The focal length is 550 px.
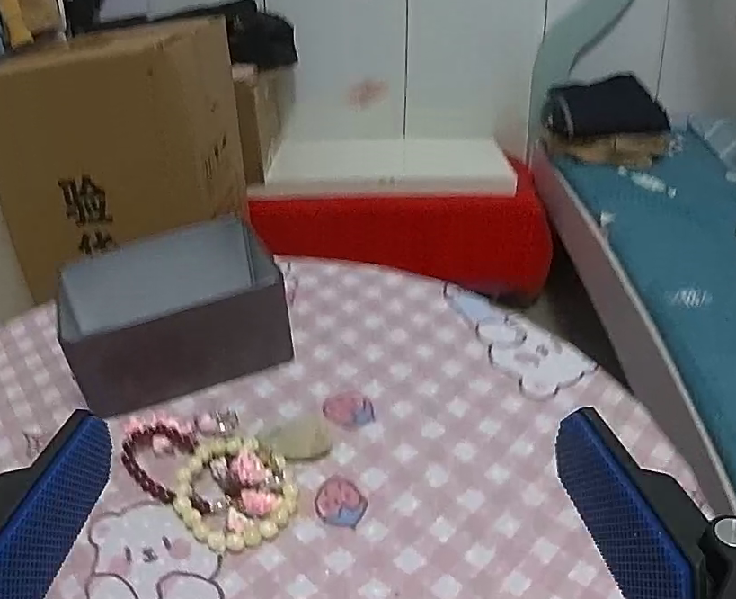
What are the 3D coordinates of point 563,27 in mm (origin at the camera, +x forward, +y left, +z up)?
(1376, -566, 760)

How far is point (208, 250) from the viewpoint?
1.321 ft

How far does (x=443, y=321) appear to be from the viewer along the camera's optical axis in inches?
15.94

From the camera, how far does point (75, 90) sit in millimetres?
803

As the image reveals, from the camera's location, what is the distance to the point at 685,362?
2.500 feet

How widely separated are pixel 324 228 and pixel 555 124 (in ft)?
2.200

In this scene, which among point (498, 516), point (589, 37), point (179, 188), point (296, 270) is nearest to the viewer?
point (498, 516)

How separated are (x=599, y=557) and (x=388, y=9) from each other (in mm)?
1477

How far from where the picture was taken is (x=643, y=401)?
0.878 m

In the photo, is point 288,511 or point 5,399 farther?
point 5,399

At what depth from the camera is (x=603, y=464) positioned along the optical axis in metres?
0.094

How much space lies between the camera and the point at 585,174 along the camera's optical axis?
1281 millimetres

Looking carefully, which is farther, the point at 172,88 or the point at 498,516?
the point at 172,88

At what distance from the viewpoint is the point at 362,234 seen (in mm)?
1389

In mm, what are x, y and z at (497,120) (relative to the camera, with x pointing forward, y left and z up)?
(1572, -392, 530)

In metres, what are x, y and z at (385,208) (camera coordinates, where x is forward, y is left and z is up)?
(1.348, -0.045, 0.222)

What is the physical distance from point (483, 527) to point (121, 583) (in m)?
0.187

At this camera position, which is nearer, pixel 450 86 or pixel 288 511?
pixel 288 511

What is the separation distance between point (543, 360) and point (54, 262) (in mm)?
1023

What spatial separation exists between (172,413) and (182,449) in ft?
0.108

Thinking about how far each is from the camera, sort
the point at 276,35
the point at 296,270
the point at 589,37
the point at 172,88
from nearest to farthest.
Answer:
the point at 296,270 < the point at 172,88 < the point at 276,35 < the point at 589,37

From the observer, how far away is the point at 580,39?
4.552ft

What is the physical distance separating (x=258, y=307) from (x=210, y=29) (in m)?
0.850
